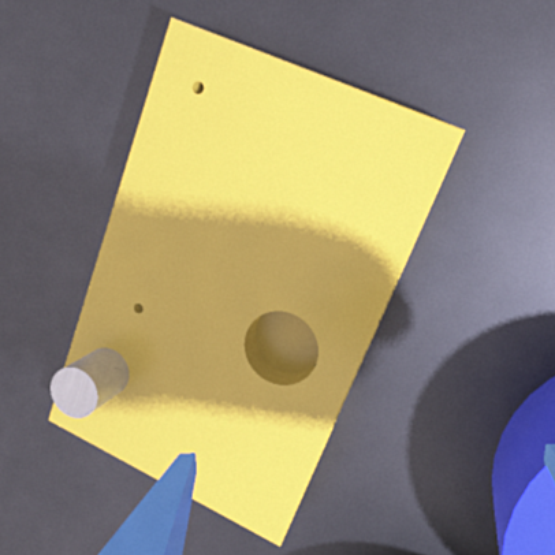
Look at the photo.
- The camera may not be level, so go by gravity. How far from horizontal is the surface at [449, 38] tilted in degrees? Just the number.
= 0
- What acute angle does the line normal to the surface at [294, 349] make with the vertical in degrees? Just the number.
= 0
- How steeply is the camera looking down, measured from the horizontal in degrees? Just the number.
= 69
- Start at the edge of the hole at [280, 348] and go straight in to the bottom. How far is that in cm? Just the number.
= 1.3
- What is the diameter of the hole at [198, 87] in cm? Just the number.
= 0.5
